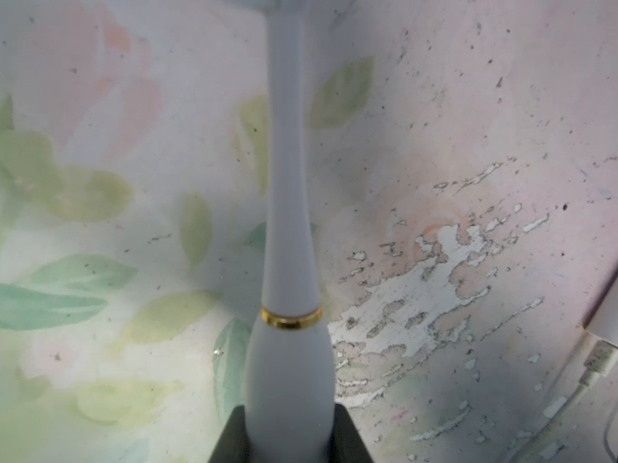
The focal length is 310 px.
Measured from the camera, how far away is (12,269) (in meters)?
0.09

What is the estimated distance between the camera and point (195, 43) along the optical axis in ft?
0.31

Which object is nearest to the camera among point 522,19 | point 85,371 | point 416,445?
point 85,371

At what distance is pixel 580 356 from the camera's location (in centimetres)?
20.8

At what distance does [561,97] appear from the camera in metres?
0.15

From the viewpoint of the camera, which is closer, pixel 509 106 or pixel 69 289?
pixel 69 289

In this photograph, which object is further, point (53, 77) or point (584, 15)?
point (584, 15)

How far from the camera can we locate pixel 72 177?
93mm

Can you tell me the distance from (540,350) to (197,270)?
7.93 inches

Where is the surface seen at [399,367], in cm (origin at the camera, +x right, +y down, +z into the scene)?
(4.5, 6.4, 15.9)

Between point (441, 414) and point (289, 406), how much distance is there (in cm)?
14.1

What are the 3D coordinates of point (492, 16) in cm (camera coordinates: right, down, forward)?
(7.1, -7.8, 12.7)

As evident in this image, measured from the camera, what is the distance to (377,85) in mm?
118

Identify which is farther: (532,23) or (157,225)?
(532,23)

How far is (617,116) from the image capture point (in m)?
0.16

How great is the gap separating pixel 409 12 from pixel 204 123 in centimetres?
8.3

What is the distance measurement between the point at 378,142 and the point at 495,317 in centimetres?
11.4

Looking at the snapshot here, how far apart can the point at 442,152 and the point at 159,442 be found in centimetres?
16.5

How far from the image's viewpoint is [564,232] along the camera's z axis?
0.566 feet

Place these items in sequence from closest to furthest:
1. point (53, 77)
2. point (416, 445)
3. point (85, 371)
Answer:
1. point (53, 77)
2. point (85, 371)
3. point (416, 445)

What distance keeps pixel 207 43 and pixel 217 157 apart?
0.03 m

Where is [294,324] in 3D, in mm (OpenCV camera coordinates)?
(-4, 23, 80)

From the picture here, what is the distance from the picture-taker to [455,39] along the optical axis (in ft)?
0.41
